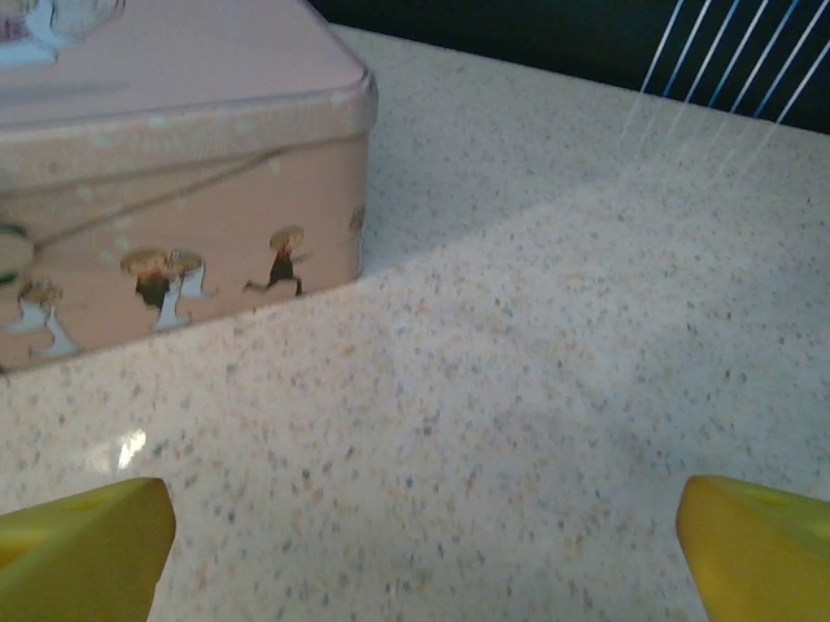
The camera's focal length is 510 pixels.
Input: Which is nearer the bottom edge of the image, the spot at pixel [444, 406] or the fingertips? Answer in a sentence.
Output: The fingertips are nearer the bottom of the image than the spot at pixel [444, 406].
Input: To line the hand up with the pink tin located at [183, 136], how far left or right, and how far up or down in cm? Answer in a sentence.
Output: The end effector points straight at the pink tin after shifting 6.7 centimeters to the left and 5.5 centimeters up.
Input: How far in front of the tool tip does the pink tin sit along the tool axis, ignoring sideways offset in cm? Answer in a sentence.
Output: Looking down the gripper's axis, the fingertips are behind the pink tin by 8.0 centimeters.
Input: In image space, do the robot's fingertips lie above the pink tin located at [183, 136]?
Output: No.
